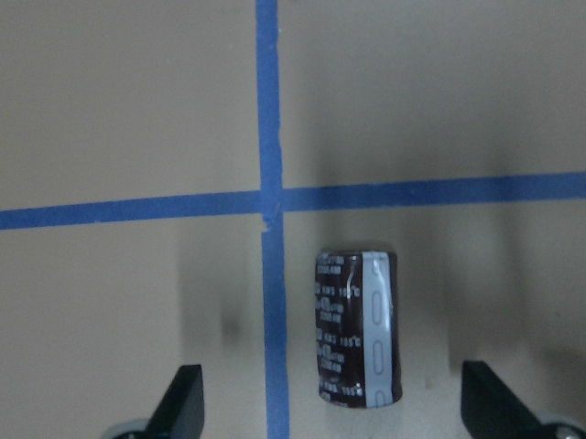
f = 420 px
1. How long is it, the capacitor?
51 mm, roughly.
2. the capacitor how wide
Something like 28 mm.
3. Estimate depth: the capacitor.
It's 139 mm away.
